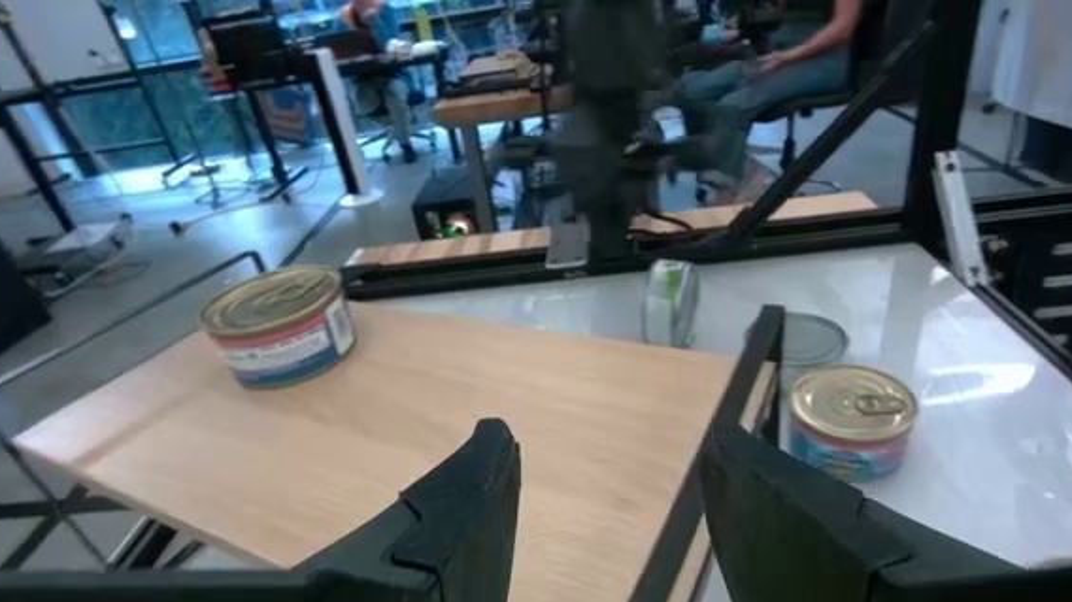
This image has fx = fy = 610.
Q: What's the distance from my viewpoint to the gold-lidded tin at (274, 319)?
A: 350 mm from the camera.
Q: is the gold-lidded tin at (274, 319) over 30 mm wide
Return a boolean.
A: True
